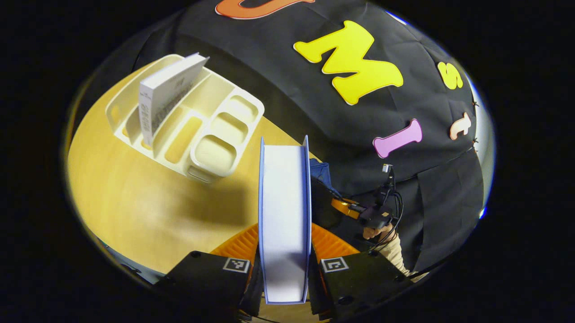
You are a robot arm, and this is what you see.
Farther one, the surface at <304, 272> or the surface at <239, 93>?
[A] the surface at <239, 93>
[B] the surface at <304, 272>
=> [A] the surface at <239, 93>
does the blue-covered book at <284, 215> sit closer to the lens than the surface at <241, 181> does
[A] No
[B] Yes
=> [B] Yes
How far does the surface at <241, 181> sit from the blue-covered book at <284, 215>?
[A] 14.2 cm
[B] 23.0 cm
[C] 37.4 cm
=> [C] 37.4 cm
Range to the surface at <257, 182>?
[A] 24.6 cm
[B] 48.9 cm
=> [B] 48.9 cm
Work out how far the surface at <296, 144> is from the camera's viewpoint.
[A] 118.6 cm
[B] 72.2 cm
=> [B] 72.2 cm
Work out how far the surface at <266, 194> is from the camera's viewpoint.
[A] 15.0 cm
[B] 5.3 cm
[C] 10.6 cm
[D] 7.5 cm
=> [C] 10.6 cm
Distance of the surface at <408, 169> from the lens?
[A] 114.5 cm
[B] 48.1 cm
[C] 176.5 cm
[D] 74.2 cm
=> [D] 74.2 cm
